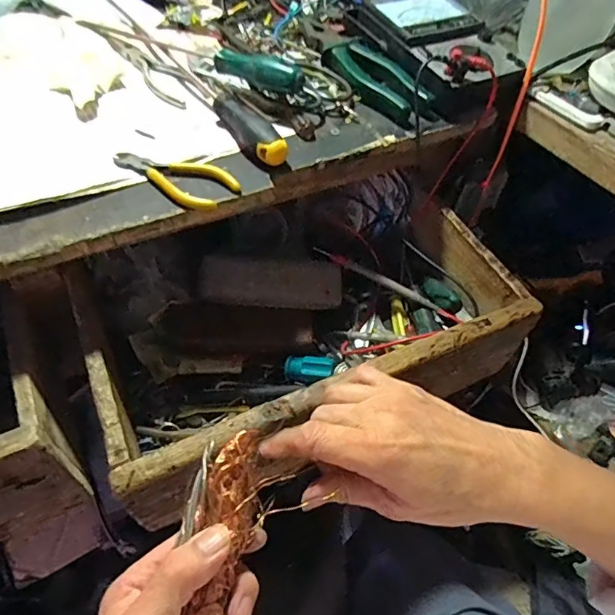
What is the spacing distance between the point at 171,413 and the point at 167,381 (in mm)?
35

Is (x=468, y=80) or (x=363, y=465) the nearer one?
(x=363, y=465)

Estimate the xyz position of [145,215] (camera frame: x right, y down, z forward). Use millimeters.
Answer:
(-128, -73, 387)

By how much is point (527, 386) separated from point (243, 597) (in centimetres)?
60.3

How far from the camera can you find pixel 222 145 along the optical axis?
1.463ft

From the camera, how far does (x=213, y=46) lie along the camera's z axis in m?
0.536

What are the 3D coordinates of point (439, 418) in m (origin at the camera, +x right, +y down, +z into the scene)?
(0.082, 0.069, 0.305)

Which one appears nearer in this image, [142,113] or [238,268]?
[142,113]

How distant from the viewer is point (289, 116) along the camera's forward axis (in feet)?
1.532

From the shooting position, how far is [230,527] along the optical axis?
26.7 centimetres

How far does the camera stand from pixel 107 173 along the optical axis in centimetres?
40.9

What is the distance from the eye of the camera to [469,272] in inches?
20.59

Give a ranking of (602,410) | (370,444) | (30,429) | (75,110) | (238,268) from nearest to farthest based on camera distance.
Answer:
(370,444) → (30,429) → (75,110) → (238,268) → (602,410)

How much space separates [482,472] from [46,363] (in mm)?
367

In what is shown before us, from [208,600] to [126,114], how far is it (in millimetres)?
414

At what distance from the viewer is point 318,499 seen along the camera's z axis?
0.307 metres

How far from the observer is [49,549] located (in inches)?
32.13

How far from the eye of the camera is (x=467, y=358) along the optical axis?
52.1cm

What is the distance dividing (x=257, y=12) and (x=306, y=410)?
0.480 m

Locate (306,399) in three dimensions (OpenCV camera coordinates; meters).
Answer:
(-0.001, 0.073, 0.385)

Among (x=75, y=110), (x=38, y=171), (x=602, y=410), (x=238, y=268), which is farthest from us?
(x=602, y=410)

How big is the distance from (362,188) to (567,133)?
228mm

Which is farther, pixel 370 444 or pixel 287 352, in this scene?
pixel 287 352
